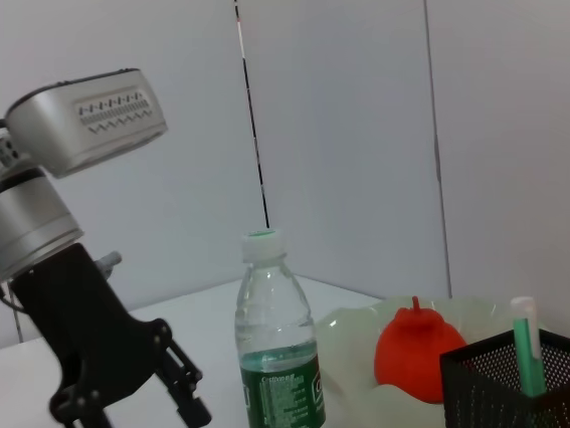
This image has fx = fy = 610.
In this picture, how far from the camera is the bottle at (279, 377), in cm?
It's 43.2cm away.

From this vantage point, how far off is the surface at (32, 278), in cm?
That's 34.6cm.

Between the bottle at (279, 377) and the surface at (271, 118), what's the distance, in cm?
I get 57.9cm.

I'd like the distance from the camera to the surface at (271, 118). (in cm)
Somewhere near 94.6cm.

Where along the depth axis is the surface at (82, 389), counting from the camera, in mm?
About 342mm from the camera.

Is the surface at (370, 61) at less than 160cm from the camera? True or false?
true

